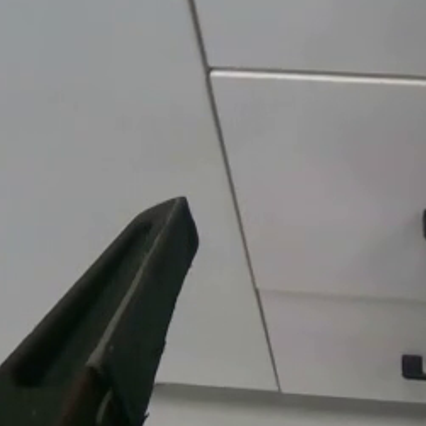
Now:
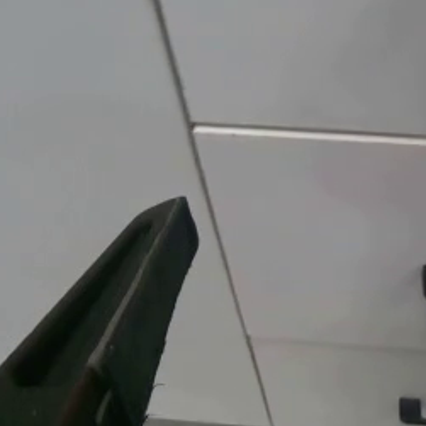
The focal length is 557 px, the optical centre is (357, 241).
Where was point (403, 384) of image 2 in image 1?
[405, 340]
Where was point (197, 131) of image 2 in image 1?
[214, 75]
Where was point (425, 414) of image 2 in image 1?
out of view
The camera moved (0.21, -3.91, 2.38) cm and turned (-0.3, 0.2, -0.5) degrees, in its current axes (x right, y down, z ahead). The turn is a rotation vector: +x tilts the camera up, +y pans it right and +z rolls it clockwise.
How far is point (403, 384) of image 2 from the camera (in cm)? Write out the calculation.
In image 1: (405, 340)
Lens distortion: small
With the camera's turn undone = (405, 340) rotated by (0.3, -0.2, 0.5) degrees = (402, 337)
Disparity in y = 337 - 384 = -47 px
Pixels from centre = 337 - 241 = 96 px
Depth = (focal length × move down - pixels from centre × move ahead) / disparity = (557 × (-3.91) - 96 × 2.38) / (-47) = (-2177.87 - 228.48) / (-47) = -2406.35 / (-47) = 51.2 cm
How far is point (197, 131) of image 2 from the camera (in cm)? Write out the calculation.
In image 1: (214, 75)
Lens distortion: small
With the camera's turn undone = (214, 75) rotated by (0.3, -0.2, 0.5) degrees = (213, 70)
Disparity in y = 70 - 131 = -61 px
Pixels from centre = 70 - 241 = -171 px
Depth = (focal length × move down - pixels from centre × move ahead) / disparity = (557 × (-3.91) - (-171) × 2.38) / (-61) = (-2177.87 - (-406.98)) / (-61) = -1770.89 / (-61) = 29.0 cm
